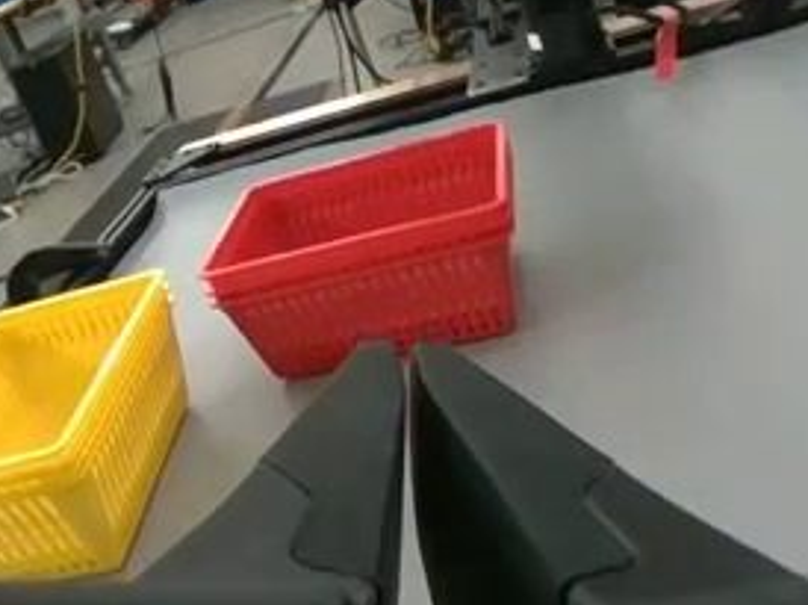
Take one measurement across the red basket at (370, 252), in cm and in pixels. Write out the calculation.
Actual size ≈ 16.0 cm
Edges: (210, 299), (514, 223)
Size in pixels = √((514 - 210)² + (299 - 223)²) = 313 px
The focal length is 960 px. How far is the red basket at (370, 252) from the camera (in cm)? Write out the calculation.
Depth = focal length · actual size / size in pixels = 960 · 16.0 / 313 = 49.1 cm
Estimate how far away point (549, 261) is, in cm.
52.8
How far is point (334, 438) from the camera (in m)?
0.079
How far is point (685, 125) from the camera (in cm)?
62.5
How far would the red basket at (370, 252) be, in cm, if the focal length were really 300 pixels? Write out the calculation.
Depth = focal length · actual size / size in pixels = 300 · 16.0 / 313 = 15.3 cm
